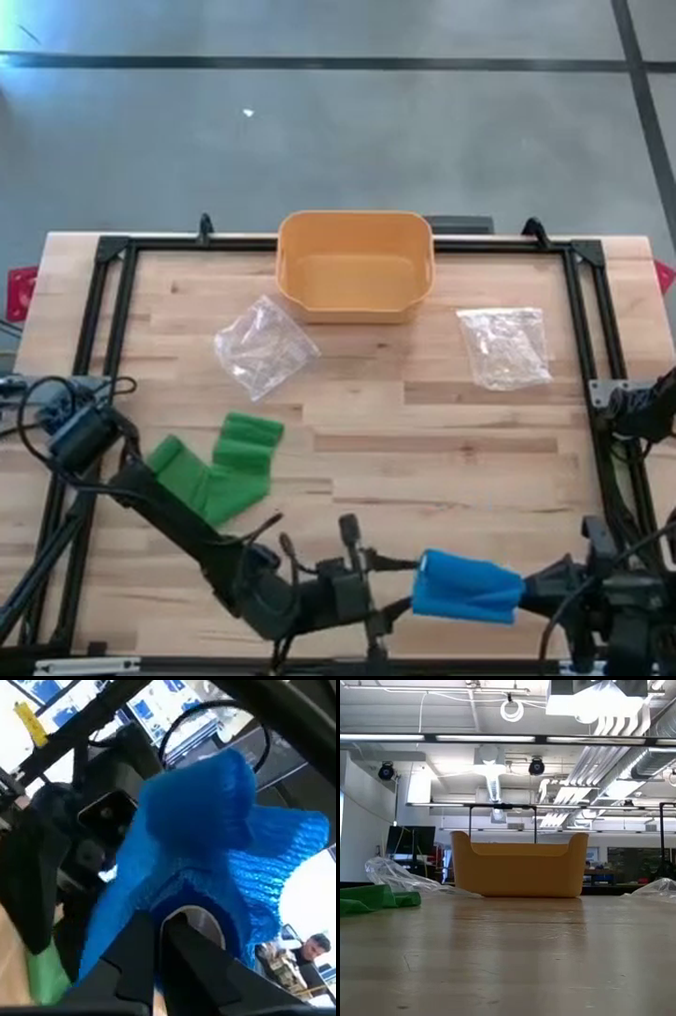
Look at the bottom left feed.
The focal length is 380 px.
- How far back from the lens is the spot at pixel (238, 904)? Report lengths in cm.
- 10.8 cm
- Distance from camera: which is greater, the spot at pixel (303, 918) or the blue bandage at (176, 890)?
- the spot at pixel (303, 918)
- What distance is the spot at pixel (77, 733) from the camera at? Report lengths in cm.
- 63.6 cm
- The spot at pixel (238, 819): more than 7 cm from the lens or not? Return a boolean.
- true
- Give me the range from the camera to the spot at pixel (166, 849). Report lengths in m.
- 0.114 m
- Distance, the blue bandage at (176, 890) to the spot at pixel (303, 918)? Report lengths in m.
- 4.236 m
